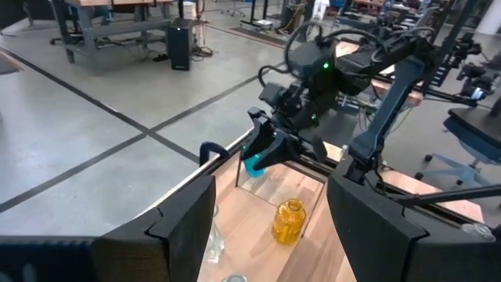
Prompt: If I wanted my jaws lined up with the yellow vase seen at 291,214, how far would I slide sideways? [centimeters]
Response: right 6.7 cm

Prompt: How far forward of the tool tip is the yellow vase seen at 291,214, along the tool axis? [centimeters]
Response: 33.1 cm

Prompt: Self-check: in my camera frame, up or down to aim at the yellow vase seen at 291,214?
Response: down

